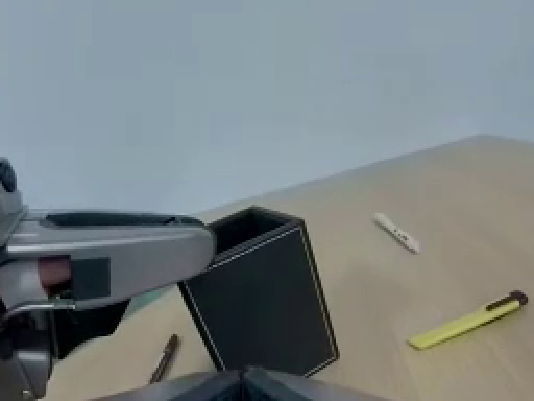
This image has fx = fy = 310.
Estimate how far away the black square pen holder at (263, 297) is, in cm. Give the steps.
Physical size ≈ 8.5 cm
Opposite edges: (190, 315), (319, 280)
Size in the image = √((319 - 190)² + (315 - 280)²) = 134 px
Depth = focal length · physical size / size in the image = 310 · 8.5 / 134 = 19.7 cm
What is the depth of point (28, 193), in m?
1.042
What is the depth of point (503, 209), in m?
0.335
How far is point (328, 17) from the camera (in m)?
0.729
